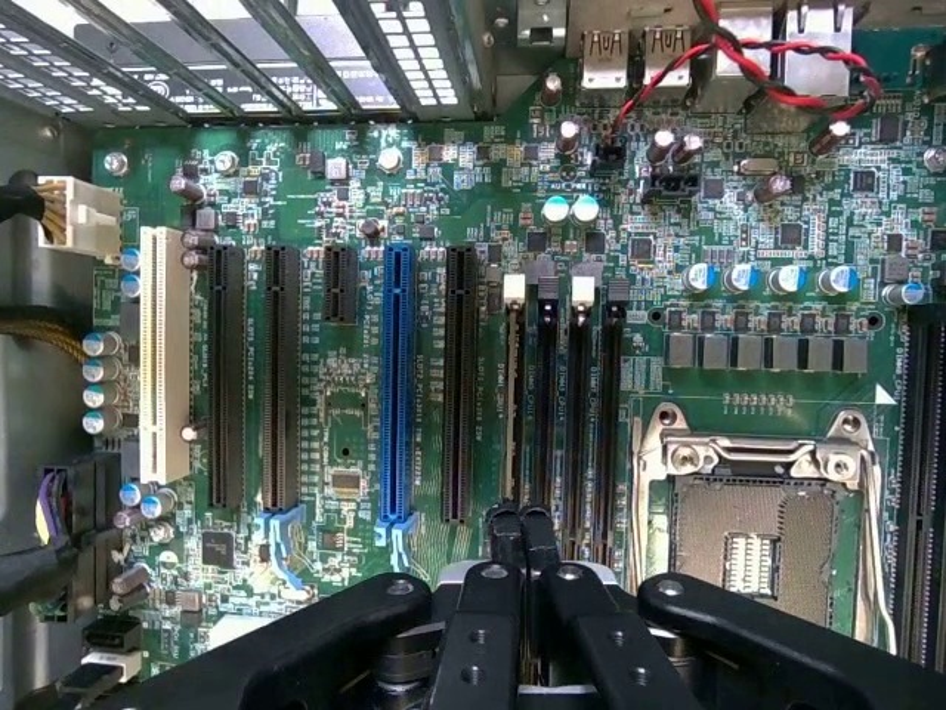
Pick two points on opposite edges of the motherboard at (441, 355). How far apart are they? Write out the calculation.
Physical size ≈ 27.0 cm
Edge pixels: (87, 369), (908, 338)
Size in pixels = sqrt((908 - 87)^2 + (369 - 338)^2) = 822 px
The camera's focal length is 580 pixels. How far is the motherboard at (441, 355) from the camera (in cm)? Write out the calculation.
Distance from the camera = focal length * physical size / size in pixels = 580 * 27.0 / 822 = 19.1 cm
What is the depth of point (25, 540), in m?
0.191
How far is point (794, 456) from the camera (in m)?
0.179
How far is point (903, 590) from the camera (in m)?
0.178
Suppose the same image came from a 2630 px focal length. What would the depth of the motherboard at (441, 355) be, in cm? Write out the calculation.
Distance from the camera = focal length * physical size / size in pixels = 2630 * 27.0 / 822 = 86.4 cm
